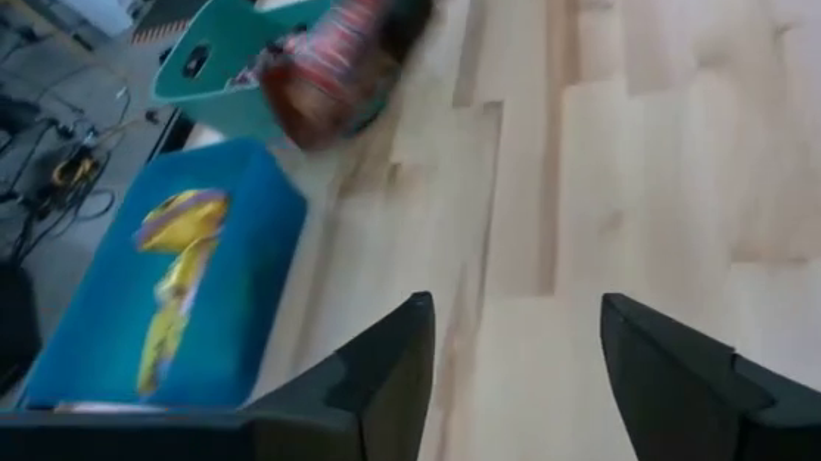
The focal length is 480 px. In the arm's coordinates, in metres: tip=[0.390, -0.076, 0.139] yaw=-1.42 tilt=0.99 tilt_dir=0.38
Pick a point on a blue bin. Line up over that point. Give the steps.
Blue bin: pixel (86, 366)
Going straight down, the gripper lands at: (604, 435)
Error right in the picture ~ -0.333 m
Error up in the picture ~ 0.061 m
Picture right, in the arm's axes = (cos(yaw), sin(yaw)) = (cos(-1.42), sin(-1.42)) = (0.150, -0.989)
Picture up, in the arm's axes = (-sin(yaw), cos(yaw)) = (0.989, 0.150)
Move = error right * picture right + error up * picture up = -0.333 * (0.150, -0.989) + 0.061 * (0.989, 0.150) = (0.010, 0.338) m
Goal = tip + move = (0.390, -0.076) + (0.010, 0.338) = (0.400, 0.262) m
Length of the move = sqrt(0.010**2 + 0.338**2) = 0.338 m
Lined up before the move (within 0.02 m)? 0.338 >= 0.02, so no
